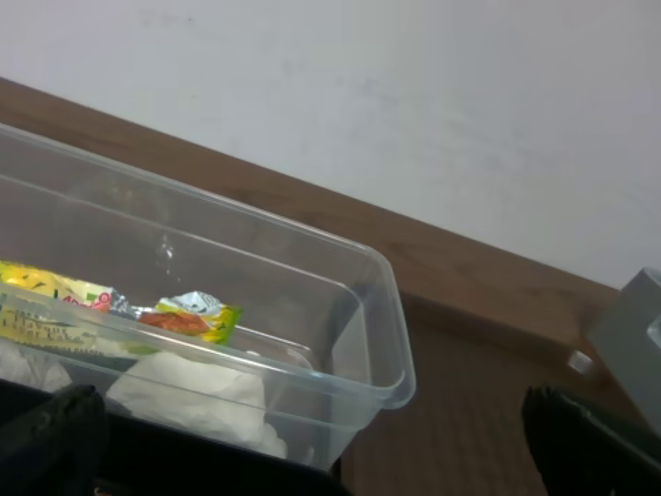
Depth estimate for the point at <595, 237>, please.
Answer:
Around 67.2cm.
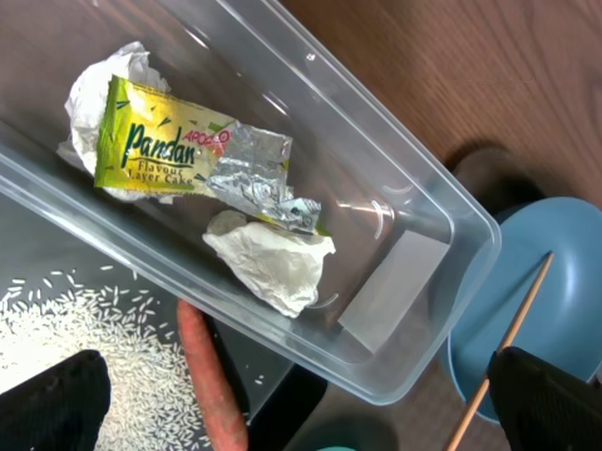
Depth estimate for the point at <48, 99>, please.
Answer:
Around 23.8cm.
